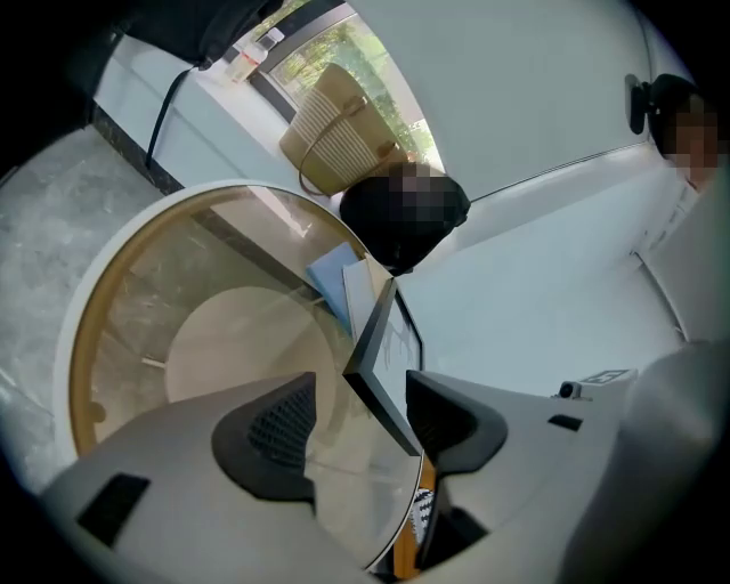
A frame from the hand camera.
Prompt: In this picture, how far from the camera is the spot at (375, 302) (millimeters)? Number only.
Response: 230

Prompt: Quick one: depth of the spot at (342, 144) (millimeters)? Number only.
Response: 387

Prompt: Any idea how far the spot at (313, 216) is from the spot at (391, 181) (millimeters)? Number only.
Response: 286

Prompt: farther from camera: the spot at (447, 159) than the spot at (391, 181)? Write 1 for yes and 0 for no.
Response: 1

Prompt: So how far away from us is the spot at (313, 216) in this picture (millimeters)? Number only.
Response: 314

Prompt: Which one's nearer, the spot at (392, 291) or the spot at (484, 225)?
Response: spot at (392, 291)

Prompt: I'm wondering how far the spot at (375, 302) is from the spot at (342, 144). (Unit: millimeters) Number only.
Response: 451

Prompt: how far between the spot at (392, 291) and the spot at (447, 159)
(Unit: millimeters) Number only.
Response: 655

